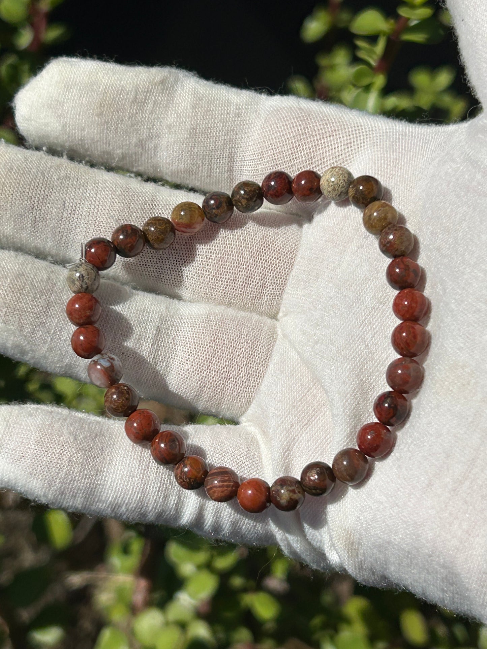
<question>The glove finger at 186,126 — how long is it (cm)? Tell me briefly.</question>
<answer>Somewhere around 6.9 centimeters.</answer>
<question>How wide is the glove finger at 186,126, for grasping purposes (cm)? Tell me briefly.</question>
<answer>Approximately 1.9 centimeters.</answer>
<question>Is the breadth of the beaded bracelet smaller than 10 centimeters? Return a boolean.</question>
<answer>true</answer>
